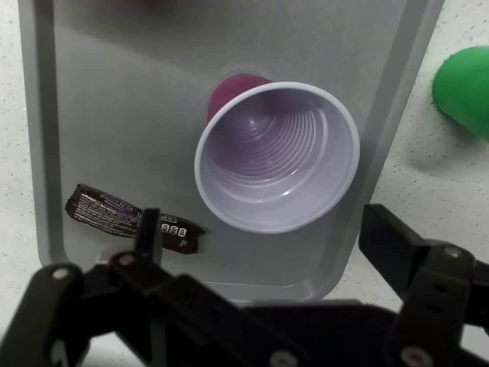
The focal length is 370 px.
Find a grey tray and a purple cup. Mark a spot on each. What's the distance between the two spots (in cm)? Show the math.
Grey tray: pixel (128, 59), depth ≈ 29.6 cm
Purple cup: pixel (277, 157), depth ≈ 28.3 cm
Difference across the image ≈ 14.0 cm
Depth difference = 29.6 − 28.3 = 1.3 cm
Distance = √(difference across the image² + depth difference²) = √(14.0² + 1.3²) = 14.1 cm
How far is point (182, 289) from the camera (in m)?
0.093
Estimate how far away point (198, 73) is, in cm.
30.3
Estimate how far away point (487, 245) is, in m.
0.392
